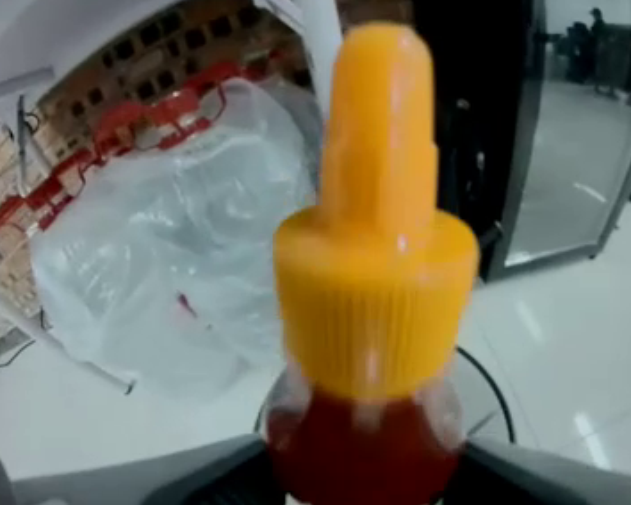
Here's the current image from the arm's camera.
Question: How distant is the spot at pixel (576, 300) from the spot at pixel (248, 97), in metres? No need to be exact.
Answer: 0.74 m

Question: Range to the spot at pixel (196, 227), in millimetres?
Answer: 295 mm

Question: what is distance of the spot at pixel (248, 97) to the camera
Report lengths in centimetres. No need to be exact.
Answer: 33 cm

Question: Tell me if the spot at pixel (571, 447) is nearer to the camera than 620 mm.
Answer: yes

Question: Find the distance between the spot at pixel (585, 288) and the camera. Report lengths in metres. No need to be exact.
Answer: 0.45 m

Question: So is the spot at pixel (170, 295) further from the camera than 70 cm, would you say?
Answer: no

